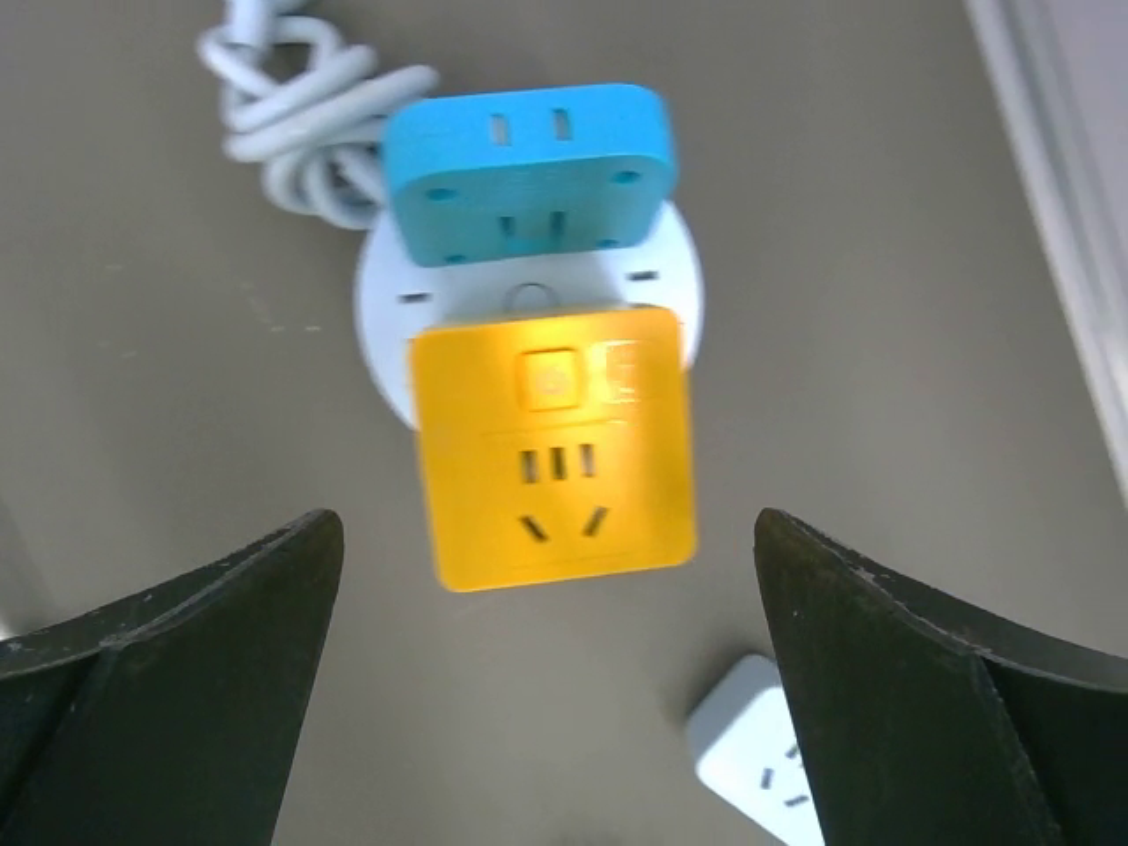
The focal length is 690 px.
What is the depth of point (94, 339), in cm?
22.8
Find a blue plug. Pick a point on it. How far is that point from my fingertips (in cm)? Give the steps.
Where the fingertips would meet: at (546, 522), depth ≈ 14.9 cm
Blue plug: at (538, 171), depth ≈ 14.3 cm
Forward = object depth - fingertip depth = 14.3 - 14.9 = -0.6 cm
Right of the fingertips ≈ -0.2 cm
Down from the fingertips ≈ -7.4 cm
Total distance = √(forward² + right² + down²) = √((-0.6)² + (-0.2)² + (-7.4)²) = 7.4 cm
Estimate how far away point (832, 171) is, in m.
0.229
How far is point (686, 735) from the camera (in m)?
0.259
